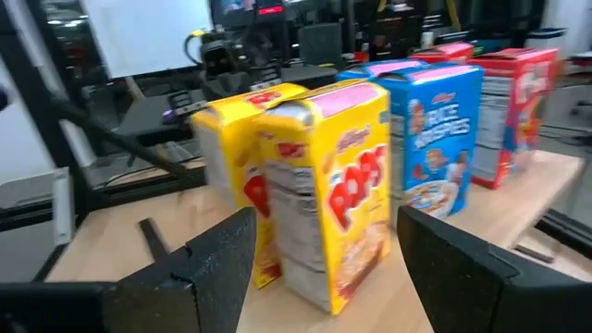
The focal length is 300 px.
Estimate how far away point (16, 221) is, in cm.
72.5
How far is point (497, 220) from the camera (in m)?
0.277
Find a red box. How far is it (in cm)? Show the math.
Pixel: (455, 51)
Opposite edges: (414, 53), (472, 51)
Span in the image = sqrt((472 - 414)^2 + (53 - 51)^2) = 58 px
Actual span: about 6.9 cm
Distance = focal length * actual span / span in the image = 300 * 6.9 / 58 = 35.7 cm
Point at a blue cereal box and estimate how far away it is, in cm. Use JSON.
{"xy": [435, 91], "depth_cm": 22.5}
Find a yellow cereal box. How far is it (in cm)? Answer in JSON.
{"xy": [324, 130], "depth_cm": 15.6}
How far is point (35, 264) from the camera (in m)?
0.594
